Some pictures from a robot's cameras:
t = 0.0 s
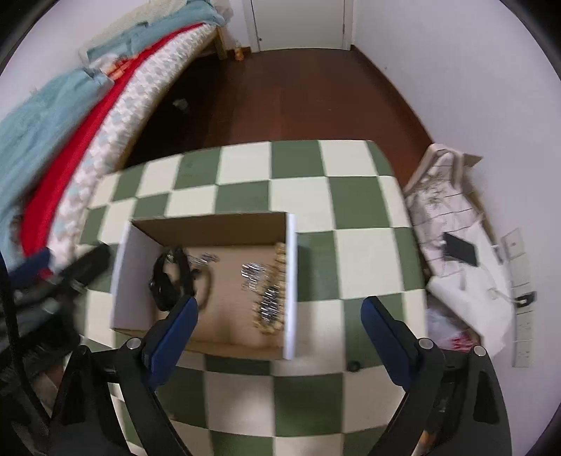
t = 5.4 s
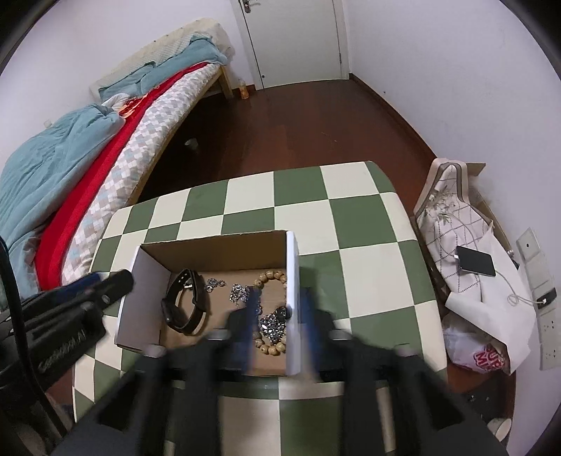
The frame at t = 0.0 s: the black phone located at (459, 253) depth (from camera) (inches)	17.6
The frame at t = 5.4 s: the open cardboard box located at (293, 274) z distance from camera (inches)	6.6
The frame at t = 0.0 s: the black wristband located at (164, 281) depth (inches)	8.6
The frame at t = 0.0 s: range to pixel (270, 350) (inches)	7.1
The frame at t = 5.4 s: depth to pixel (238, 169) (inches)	43.0
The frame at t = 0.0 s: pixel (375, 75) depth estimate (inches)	45.7
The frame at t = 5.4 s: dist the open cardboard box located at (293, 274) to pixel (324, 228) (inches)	4.7
